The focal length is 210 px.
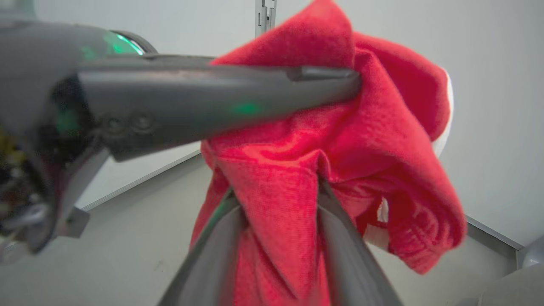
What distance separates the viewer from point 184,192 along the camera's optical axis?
0.672m

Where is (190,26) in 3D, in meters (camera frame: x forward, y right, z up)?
(0.506, -0.200, 0.308)

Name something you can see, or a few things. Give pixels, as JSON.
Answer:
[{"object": "clothing", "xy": [382, 127]}]

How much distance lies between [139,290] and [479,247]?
922mm

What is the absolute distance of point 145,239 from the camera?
21.47 inches

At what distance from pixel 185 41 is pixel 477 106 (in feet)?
2.314

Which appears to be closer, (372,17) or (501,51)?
(501,51)

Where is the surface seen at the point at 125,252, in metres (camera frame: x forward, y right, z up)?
(0.511, -0.366, -0.253)

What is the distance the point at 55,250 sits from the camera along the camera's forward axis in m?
0.488

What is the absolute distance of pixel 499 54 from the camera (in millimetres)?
397

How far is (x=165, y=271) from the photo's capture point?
0.487 m

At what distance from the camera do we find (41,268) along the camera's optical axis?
45.3 centimetres

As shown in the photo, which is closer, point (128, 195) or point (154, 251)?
point (154, 251)

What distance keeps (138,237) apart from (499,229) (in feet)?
3.149

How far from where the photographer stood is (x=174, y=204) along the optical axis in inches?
24.95

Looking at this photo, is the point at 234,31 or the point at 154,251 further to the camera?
the point at 234,31

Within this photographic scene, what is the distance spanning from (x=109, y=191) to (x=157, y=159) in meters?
0.147

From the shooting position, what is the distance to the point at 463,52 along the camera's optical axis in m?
0.433
